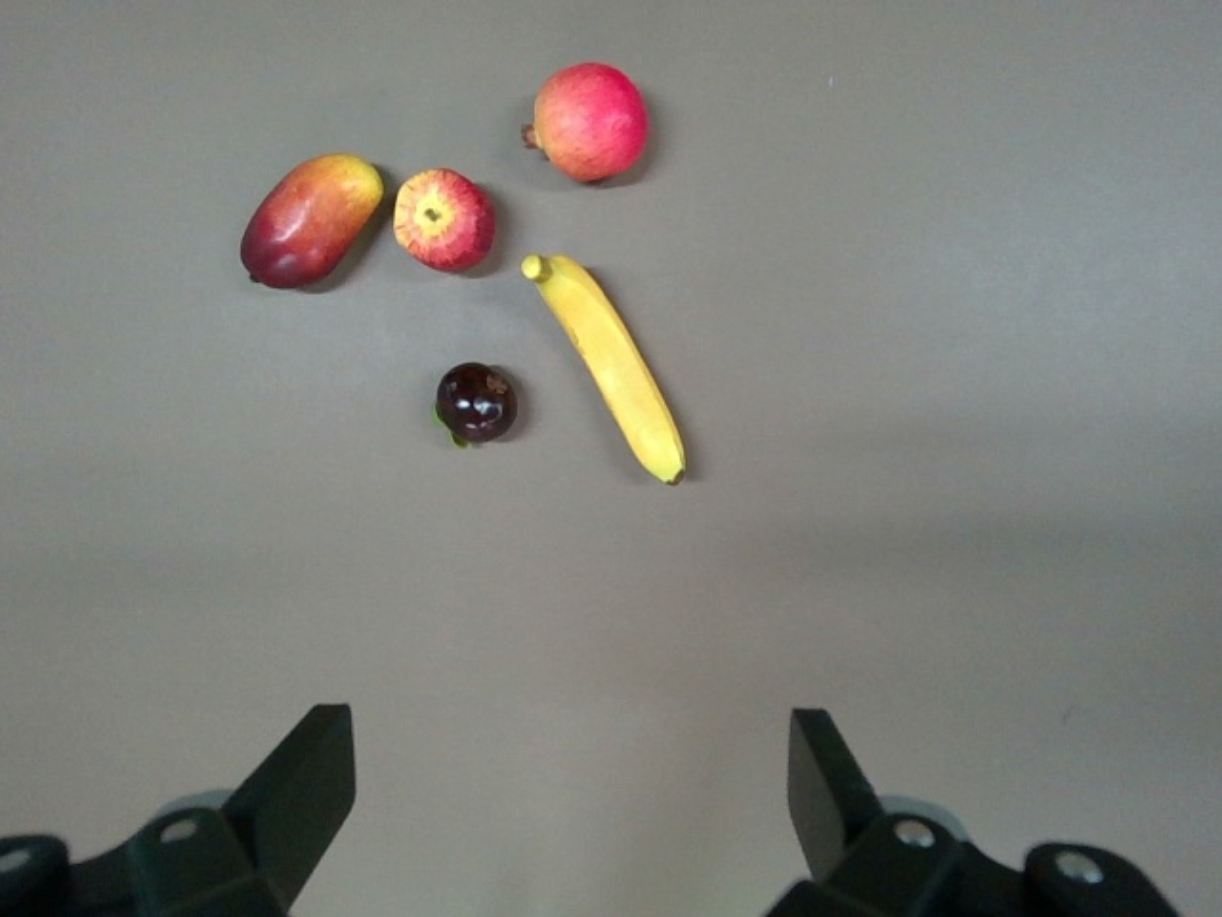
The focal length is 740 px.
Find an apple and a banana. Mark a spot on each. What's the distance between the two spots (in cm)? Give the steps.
Apple: pixel (445, 218), depth: about 51.1 cm
Banana: pixel (608, 365), depth: about 53.3 cm
Difference across the image: about 15.0 cm
Depth difference = 53.3 - 51.1 = 2.2 cm
Total distance = sqrt(difference across the image^2 + depth difference^2) = sqrt(15.0^2 + 2.2^2) = 15.2 cm
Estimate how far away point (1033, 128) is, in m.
0.530
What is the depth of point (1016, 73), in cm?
52.6
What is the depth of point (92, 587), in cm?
64.2
